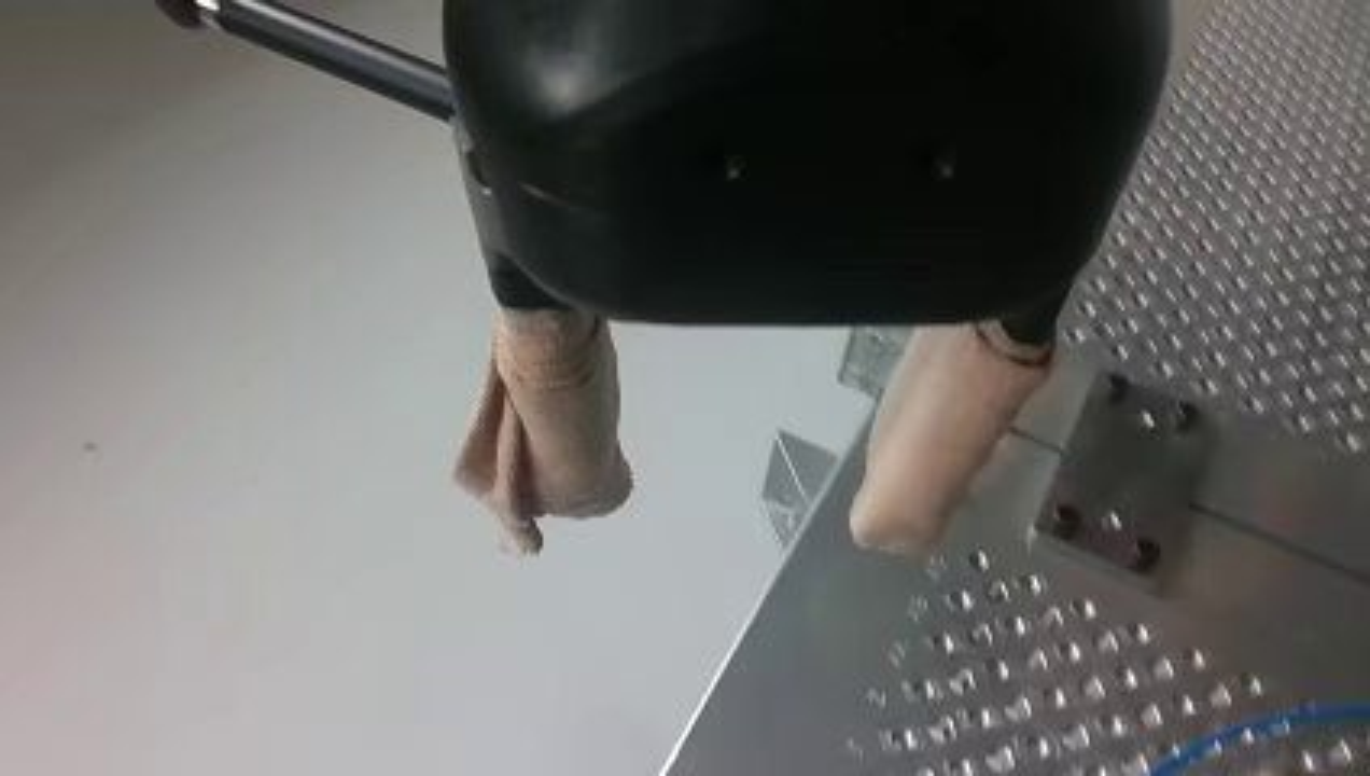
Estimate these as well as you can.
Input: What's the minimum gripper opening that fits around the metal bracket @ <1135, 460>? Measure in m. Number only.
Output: 0.051
